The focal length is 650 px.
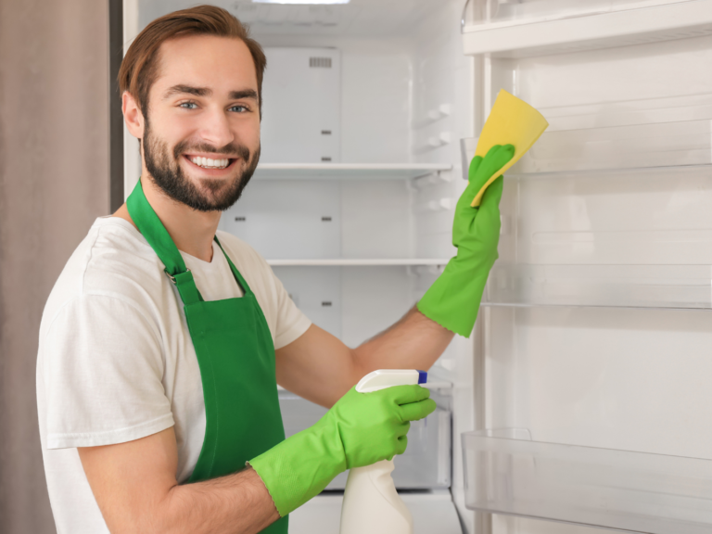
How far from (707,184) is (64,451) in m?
1.21

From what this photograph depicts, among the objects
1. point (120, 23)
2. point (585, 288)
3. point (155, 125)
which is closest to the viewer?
point (155, 125)

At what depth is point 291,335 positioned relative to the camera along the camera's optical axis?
51.8 inches

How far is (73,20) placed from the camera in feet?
4.92

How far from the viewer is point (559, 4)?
1.26m

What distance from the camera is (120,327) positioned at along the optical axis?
871 mm

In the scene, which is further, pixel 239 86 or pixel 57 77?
pixel 57 77

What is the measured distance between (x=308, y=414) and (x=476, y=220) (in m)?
0.72

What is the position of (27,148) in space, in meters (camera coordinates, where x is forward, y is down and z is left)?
(1.49, -0.28, 0.78)

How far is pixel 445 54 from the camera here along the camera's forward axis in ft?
5.44

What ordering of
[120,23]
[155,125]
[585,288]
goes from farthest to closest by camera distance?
[120,23] > [585,288] > [155,125]

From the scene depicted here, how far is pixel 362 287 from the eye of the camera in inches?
74.0

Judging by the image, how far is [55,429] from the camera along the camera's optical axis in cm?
82

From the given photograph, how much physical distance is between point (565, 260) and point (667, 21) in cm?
47

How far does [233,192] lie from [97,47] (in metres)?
0.71

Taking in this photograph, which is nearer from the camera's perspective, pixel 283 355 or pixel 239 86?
pixel 239 86

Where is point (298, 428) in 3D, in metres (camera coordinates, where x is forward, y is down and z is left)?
(1.71, 0.43, 0.15)

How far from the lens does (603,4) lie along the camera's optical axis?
4.05 ft

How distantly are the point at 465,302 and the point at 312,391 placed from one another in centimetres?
37

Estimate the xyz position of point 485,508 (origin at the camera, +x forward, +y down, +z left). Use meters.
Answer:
(1.32, 0.48, -0.26)

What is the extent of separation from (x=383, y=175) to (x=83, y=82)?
31.1 inches

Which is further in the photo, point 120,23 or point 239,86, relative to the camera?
point 120,23

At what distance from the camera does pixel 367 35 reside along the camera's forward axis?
1.82 metres
